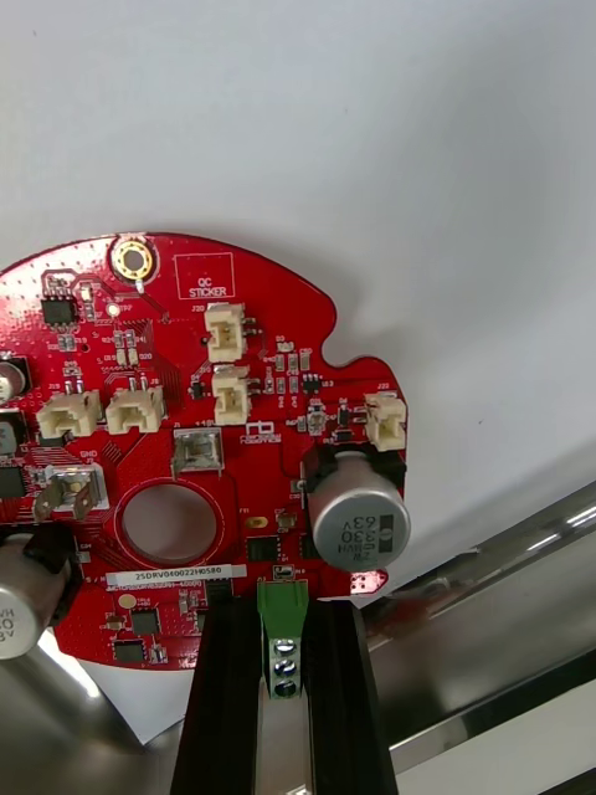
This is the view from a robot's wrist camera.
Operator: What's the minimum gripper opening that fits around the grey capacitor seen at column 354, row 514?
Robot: about 0.02 m
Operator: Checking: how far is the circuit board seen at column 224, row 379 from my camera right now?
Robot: about 0.08 m
